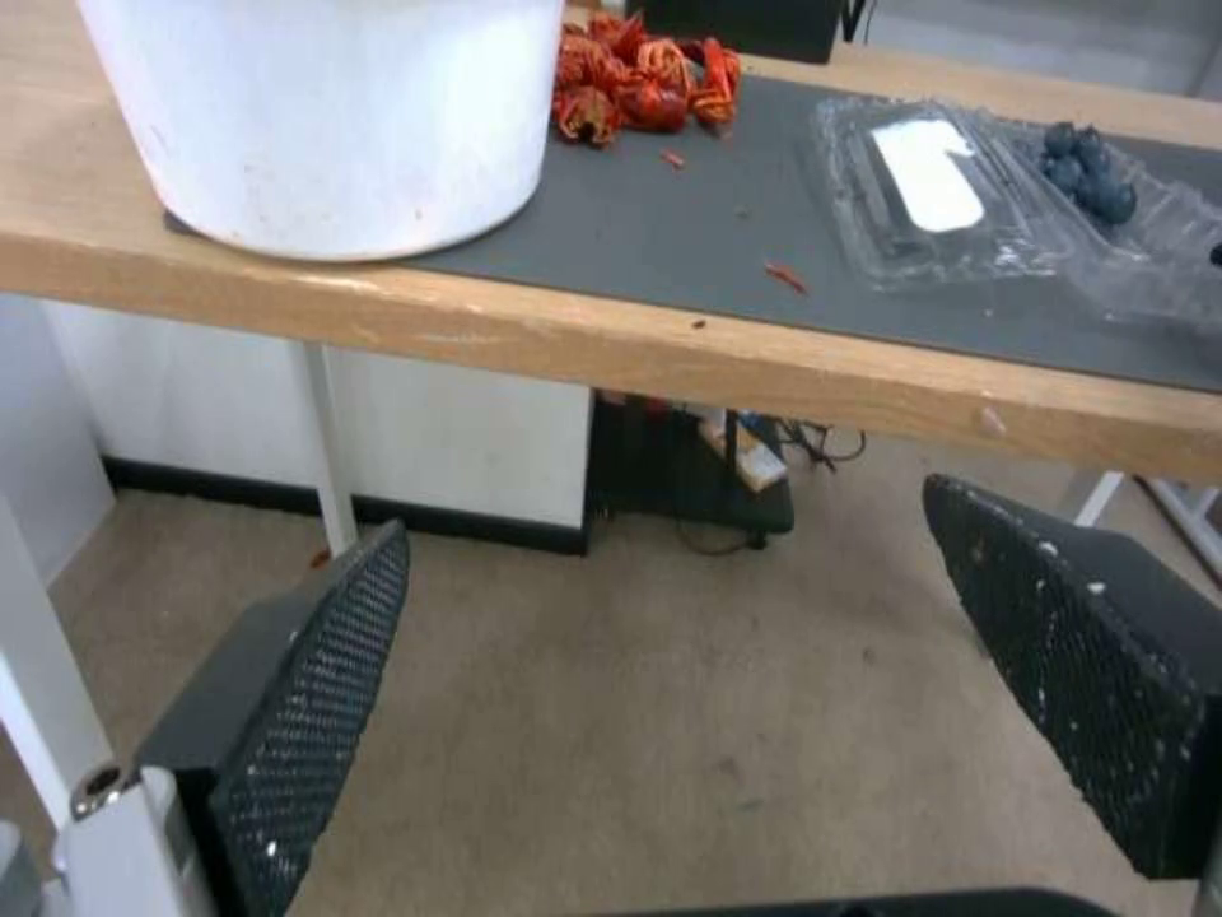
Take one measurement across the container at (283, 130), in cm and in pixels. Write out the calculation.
Real size ≈ 17.0 cm
Endpoints: (130, 130), (546, 130)
Size in the image = 546 - 130 = 416 px
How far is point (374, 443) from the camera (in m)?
1.139
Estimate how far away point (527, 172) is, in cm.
29.9
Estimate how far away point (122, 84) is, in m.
0.229
